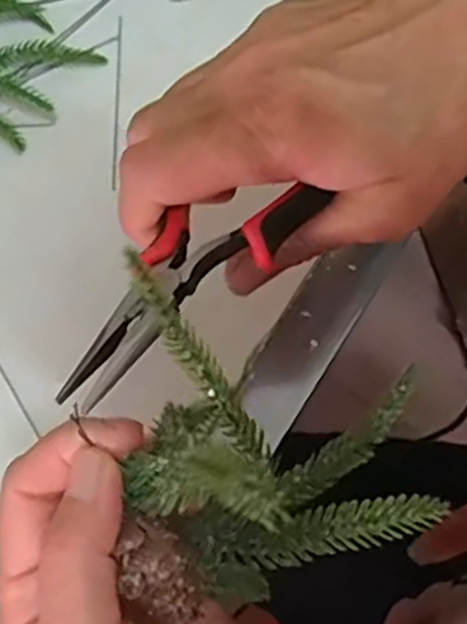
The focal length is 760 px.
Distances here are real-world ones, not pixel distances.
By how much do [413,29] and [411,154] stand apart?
3.6 cm

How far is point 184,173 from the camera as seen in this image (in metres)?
0.230

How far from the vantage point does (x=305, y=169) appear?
22.8 cm

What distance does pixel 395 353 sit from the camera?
1.117 m

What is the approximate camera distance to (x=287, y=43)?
0.767 feet

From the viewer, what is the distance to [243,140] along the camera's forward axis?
225 millimetres

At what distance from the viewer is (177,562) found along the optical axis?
0.693 feet

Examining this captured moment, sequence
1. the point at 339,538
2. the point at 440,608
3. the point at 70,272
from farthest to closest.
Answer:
the point at 440,608, the point at 70,272, the point at 339,538

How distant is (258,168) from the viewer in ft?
0.749

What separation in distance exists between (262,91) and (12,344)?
180 mm

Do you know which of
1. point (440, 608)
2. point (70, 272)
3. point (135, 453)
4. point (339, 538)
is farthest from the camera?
point (440, 608)

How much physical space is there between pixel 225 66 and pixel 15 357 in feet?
0.559

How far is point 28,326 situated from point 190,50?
16.9 centimetres

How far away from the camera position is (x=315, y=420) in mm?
1088

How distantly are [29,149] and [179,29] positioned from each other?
0.103m

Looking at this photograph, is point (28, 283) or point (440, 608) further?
point (440, 608)

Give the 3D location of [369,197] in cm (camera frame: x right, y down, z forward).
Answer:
(4.1, -3.5, 23.1)

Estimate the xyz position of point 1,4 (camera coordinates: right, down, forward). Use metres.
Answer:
(-0.120, -0.160, 0.387)

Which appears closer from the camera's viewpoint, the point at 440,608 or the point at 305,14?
the point at 305,14

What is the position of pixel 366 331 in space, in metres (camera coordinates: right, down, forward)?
(0.193, 0.028, 1.127)

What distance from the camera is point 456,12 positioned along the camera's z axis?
0.223 metres

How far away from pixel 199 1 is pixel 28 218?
15.1cm

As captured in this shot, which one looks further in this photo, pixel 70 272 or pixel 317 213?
pixel 70 272
